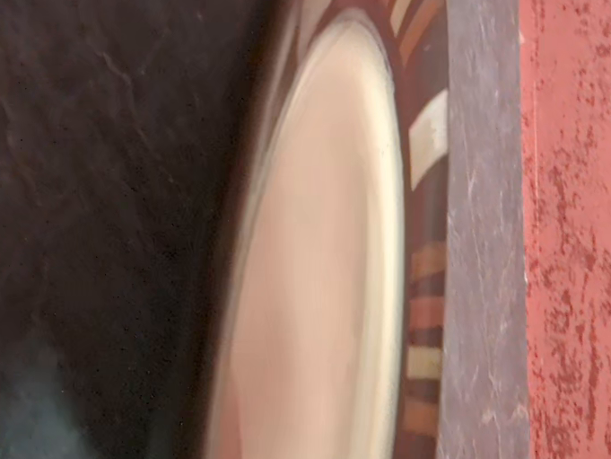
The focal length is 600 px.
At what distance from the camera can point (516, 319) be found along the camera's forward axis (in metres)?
0.422

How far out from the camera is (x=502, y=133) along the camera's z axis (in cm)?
36.3

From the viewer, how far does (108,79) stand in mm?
118

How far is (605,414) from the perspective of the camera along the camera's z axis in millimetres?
481

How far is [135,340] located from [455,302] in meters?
0.215

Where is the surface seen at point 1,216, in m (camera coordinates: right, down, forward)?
(-0.054, -0.002, 0.100)

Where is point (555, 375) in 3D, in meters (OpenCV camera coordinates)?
(0.175, 0.097, 0.489)

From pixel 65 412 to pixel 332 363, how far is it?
9.3 cm

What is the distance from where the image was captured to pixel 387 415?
222mm

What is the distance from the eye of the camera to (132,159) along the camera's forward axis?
0.126 metres

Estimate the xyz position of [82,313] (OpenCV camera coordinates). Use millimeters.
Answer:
(-46, 16, 118)

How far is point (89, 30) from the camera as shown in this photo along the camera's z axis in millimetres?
112

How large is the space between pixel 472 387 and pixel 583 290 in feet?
0.470

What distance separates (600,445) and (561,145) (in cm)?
21.3

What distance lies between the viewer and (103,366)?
4.92 inches

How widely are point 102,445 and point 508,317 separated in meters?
0.323

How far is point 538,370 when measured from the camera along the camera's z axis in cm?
49.5
